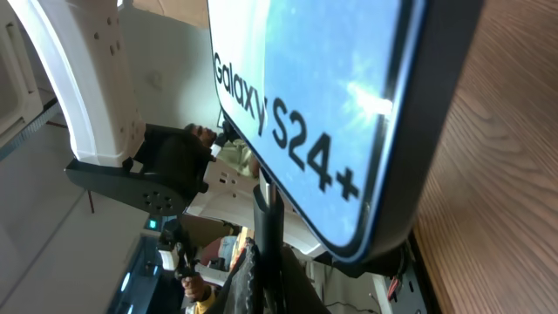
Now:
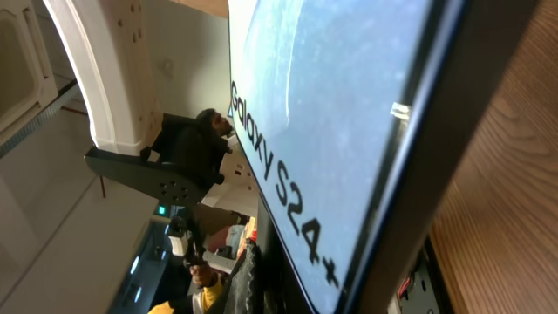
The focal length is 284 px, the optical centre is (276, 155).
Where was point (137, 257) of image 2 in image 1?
[128, 274]
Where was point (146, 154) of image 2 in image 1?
[128, 165]
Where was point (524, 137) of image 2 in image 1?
[498, 136]
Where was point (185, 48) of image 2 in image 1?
[173, 60]
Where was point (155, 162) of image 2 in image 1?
[138, 173]
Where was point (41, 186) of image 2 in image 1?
[26, 203]
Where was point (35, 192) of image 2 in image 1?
[19, 210]
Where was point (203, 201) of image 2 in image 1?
[188, 211]
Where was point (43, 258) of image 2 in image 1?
[28, 279]
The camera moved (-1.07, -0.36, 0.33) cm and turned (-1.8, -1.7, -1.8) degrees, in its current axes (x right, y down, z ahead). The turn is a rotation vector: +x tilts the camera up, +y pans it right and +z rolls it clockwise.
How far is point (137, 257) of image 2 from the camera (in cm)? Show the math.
In image 1: (128, 274)
Lens distortion: small
With the camera's turn undone = (128, 274) rotated by (1.8, 1.7, 1.8) degrees = (137, 258)
Shift in y = 258 − 257 = 1 px, too small to triangulate
Depth ≈ 407.0 cm
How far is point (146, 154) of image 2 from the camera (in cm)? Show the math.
In image 1: (128, 165)
Lens distortion: small
With the camera's turn undone = (128, 165) rotated by (1.8, 1.7, 1.8) degrees = (139, 152)
Shift in x = 139 − 146 = -7 px, too small to triangulate
Depth ≈ 29.7 cm
